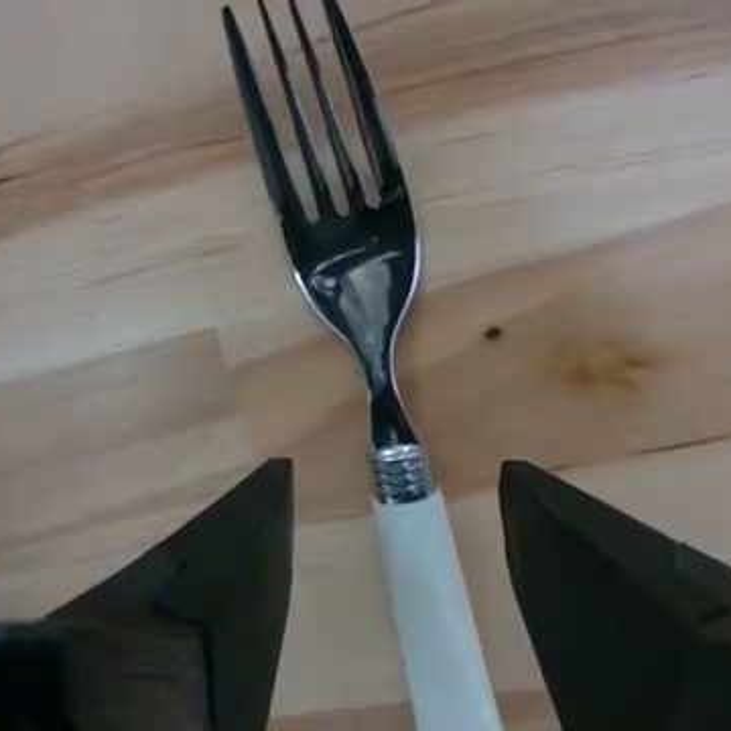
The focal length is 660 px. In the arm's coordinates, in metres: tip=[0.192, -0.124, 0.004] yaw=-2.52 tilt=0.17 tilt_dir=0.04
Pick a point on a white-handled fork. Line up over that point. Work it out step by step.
White-handled fork: at (376, 366)
Going straight down, the gripper lands at: (403, 456)
Offset right in the picture ~ -0.005 m
Offset up in the picture ~ 0.016 m
Picture right, in the arm's axes = (cos(yaw), sin(yaw)) = (cos(-2.52), sin(-2.52)) = (-0.813, -0.582)
Picture up, in the arm's axes = (-sin(yaw), cos(yaw)) = (0.582, -0.813)
Move = offset right * picture right + offset up * picture up = -0.005 * (-0.813, -0.582) + 0.016 * (0.582, -0.813) = (0.013, -0.010) m
Goal = tip + move = (0.192, -0.124) + (0.013, -0.010) = (0.205, -0.134) m
Distance to move = sqrt(0.013**2 + (-0.010)**2) = 0.016 m
Lined up to begin with (within 0.02 m)? 0.016 < 0.02, so yes
